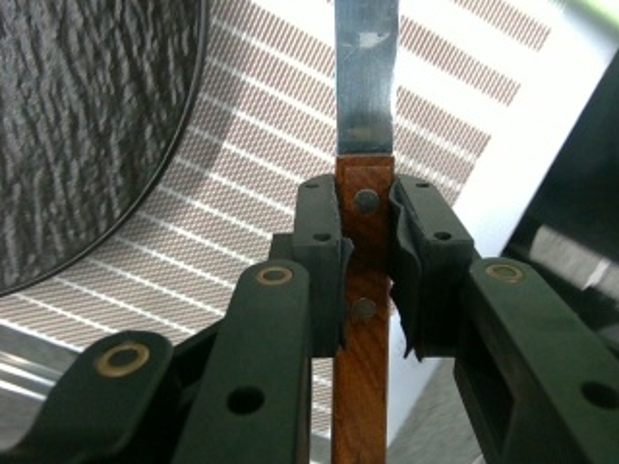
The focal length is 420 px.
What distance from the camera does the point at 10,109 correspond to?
0.147 metres

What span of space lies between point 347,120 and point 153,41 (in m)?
0.078

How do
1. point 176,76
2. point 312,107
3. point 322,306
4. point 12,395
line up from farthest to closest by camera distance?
point 12,395 > point 312,107 > point 176,76 > point 322,306

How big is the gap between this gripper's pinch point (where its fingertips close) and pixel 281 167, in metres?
0.066

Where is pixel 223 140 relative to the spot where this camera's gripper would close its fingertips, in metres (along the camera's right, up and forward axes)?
(-0.044, 0.031, 0.056)

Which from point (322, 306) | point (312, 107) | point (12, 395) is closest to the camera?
point (322, 306)

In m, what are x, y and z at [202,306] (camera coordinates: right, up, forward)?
(-0.045, -0.031, 0.179)

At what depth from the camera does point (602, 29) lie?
15.8 cm

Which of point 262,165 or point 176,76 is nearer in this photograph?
point 176,76

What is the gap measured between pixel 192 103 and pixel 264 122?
0.031 metres

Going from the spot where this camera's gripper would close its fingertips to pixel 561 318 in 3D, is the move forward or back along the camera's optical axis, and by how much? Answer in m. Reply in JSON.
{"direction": "back", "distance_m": 0.044}

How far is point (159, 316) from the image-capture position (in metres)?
0.179

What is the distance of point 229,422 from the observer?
0.048m

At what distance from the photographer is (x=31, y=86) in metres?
0.145

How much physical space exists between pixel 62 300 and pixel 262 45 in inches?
5.03

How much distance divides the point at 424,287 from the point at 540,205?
13.0 centimetres

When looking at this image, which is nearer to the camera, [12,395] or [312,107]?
[312,107]

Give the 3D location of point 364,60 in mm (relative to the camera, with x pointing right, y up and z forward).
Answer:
(13, 40, 98)

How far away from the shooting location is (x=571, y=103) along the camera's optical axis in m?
0.165

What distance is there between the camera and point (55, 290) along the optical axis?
174mm

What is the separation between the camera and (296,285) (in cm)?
7.3

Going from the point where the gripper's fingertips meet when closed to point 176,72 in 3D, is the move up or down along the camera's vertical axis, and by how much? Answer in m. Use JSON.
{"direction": "up", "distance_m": 0.046}

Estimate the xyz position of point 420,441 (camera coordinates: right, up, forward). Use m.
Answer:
(0.055, -0.103, 0.202)

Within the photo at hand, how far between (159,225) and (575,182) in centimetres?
17.6

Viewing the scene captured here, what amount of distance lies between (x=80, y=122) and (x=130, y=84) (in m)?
0.023

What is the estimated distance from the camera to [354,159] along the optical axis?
0.322 ft
